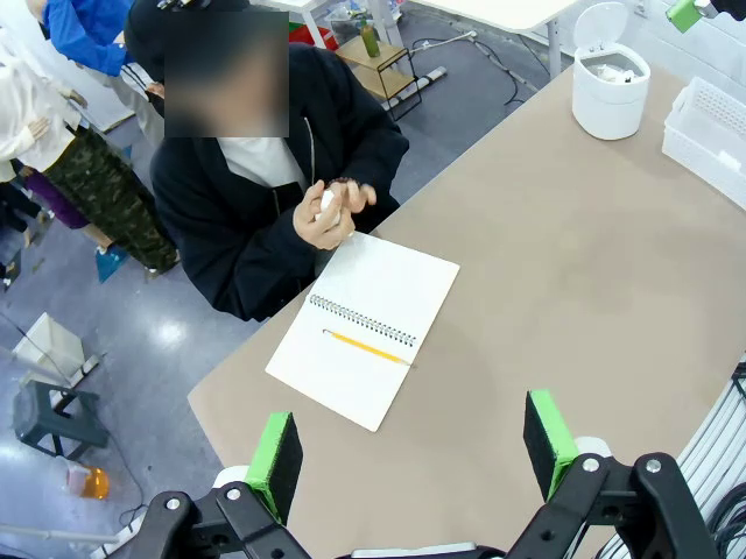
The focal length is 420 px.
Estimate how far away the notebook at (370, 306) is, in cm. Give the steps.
Real size ≈ 27.7 cm
Opposite edges: (320, 402), (402, 247)
Size in the image = sqrt((402 - 320)^2 + (402 - 247)^2) = 175 px
Distance from the camera = focal length * real size / size in the image = 420 * 27.7 / 175 = 66.5 cm
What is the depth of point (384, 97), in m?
2.00
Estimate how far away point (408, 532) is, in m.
0.48
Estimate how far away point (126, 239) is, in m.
1.76
